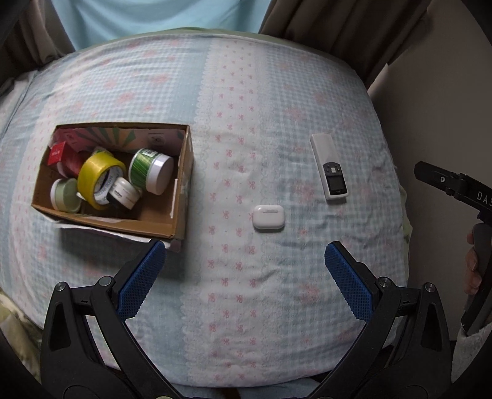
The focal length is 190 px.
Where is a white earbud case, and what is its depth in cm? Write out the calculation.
Position in the image: (268, 218)
Edges: (251, 218), (285, 218)
Apparent span = 285 − 251 = 34 px
True span ≈ 6.0 cm
Distance from the camera = focal length × true span ÷ apparent span = 190 × 6.0 ÷ 34 = 33.5 cm
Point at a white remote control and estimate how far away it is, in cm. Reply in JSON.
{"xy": [328, 168], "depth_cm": 38.4}
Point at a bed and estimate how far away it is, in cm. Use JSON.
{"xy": [246, 76], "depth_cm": 44.8}
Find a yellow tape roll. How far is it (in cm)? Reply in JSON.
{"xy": [98, 175], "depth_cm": 22.5}
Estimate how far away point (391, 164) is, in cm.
44.8
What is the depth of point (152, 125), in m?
0.262
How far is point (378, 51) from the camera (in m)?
0.504
